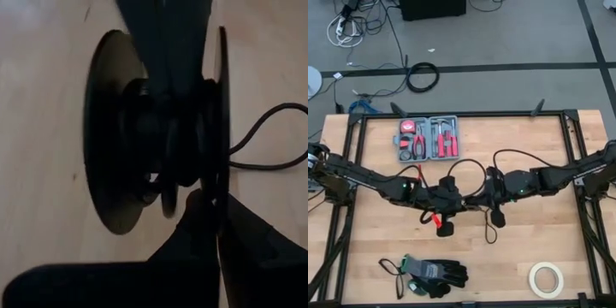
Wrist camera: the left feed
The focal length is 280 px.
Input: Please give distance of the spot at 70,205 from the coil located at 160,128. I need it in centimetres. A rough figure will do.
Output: It's about 18 centimetres.
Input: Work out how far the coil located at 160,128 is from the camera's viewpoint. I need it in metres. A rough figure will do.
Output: 0.10 metres or so.
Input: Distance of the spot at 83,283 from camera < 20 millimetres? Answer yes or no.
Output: No
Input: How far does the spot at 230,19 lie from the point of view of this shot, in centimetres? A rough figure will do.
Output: 36 centimetres or so.
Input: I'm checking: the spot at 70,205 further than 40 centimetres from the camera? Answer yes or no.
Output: No
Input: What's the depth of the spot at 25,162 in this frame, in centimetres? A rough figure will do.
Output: Close to 29 centimetres.
